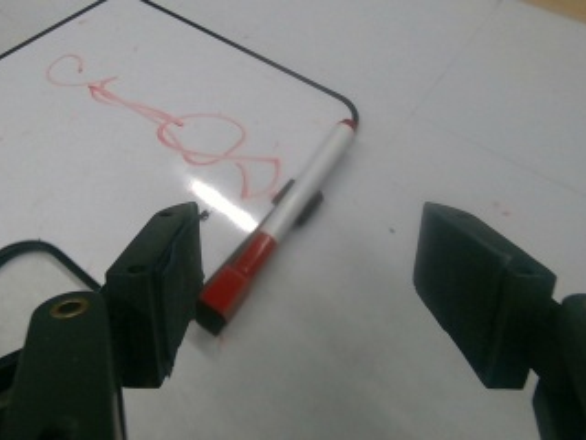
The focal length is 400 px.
Next: the point at (365, 105) or the point at (367, 259), which is closer to the camera?

the point at (367, 259)

Which is the closer of the two, the point at (218, 147) or the point at (347, 41)?

the point at (218, 147)

From the point at (367, 259), how far is the point at (365, 105)? Roughly is fine. Write numbers in words.

ninety-eight millimetres

ok so the point at (361, 19) and the point at (57, 143), which one is further away from the camera in this shot

the point at (361, 19)

Is the point at (266, 44) less than 200 millimetres from the camera?

no

How far apart are the point at (347, 41) and the point at (361, 19) in real space, point to point? Roughly is fine. Write numbers in words.

twenty-eight millimetres

How far off is the point at (218, 147) from the point at (57, 143)? Roughly is fine. Write numbers in words.

eighty-four millimetres

